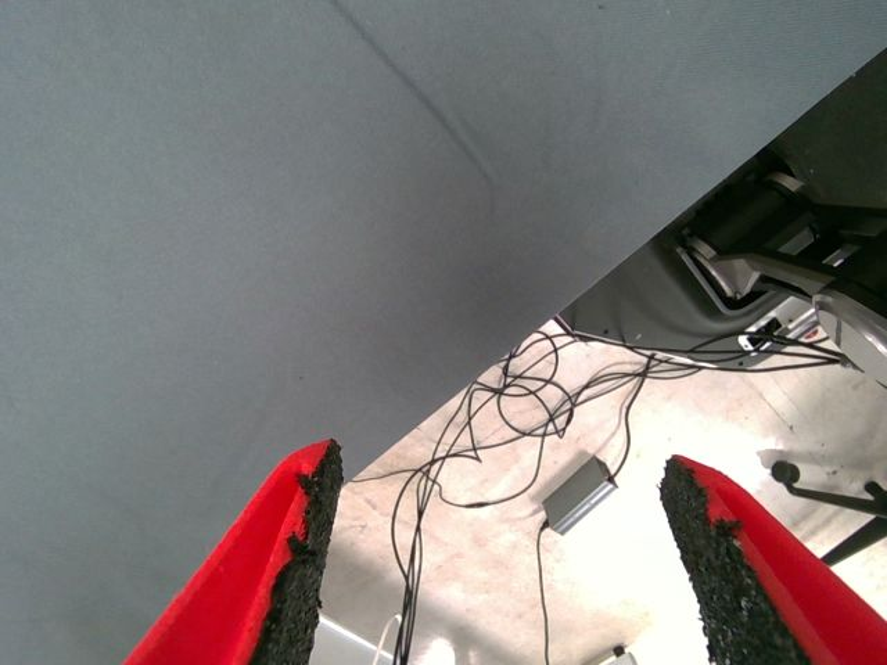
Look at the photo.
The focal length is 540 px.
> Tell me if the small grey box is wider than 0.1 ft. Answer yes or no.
Yes.
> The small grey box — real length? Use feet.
0.7
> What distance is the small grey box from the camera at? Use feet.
4.7
